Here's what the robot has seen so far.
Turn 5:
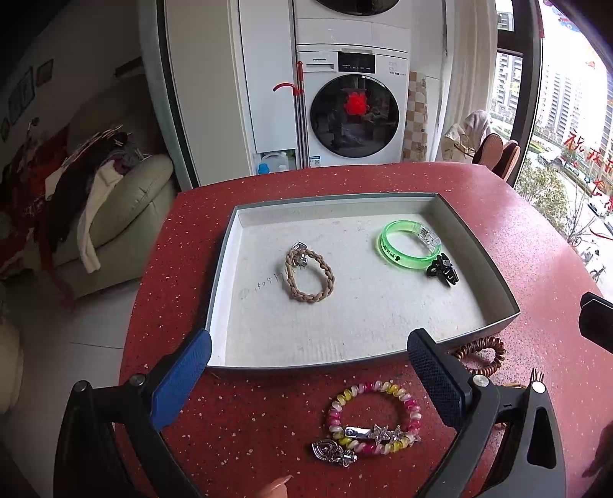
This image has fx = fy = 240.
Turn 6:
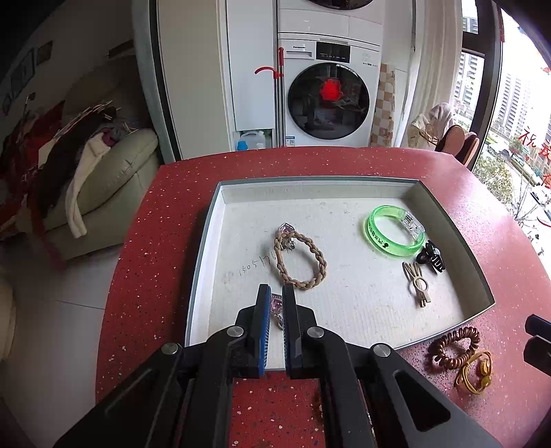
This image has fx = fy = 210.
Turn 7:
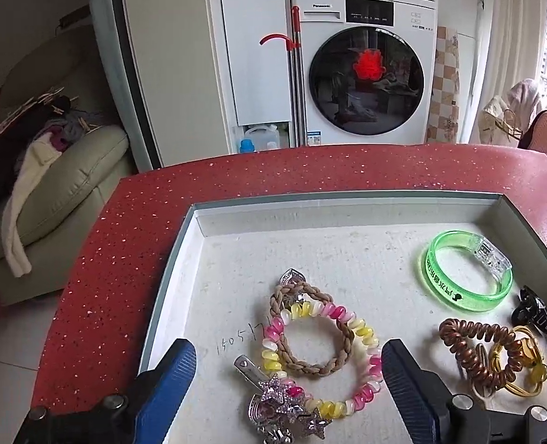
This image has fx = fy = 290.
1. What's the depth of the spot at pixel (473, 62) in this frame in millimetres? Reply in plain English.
I'd estimate 944 mm.
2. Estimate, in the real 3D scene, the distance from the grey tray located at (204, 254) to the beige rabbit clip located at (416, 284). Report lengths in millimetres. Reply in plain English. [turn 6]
217 mm
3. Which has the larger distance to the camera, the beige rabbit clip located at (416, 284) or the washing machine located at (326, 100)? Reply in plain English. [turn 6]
The washing machine is farther.
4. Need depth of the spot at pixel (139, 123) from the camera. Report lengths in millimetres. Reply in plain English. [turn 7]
It's roughly 892 mm from the lens.
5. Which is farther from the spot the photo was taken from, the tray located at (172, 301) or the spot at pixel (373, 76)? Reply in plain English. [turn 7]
I'd go with the spot at pixel (373, 76).
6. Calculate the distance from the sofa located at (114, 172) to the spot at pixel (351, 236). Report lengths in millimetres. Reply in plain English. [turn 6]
approx 803 mm
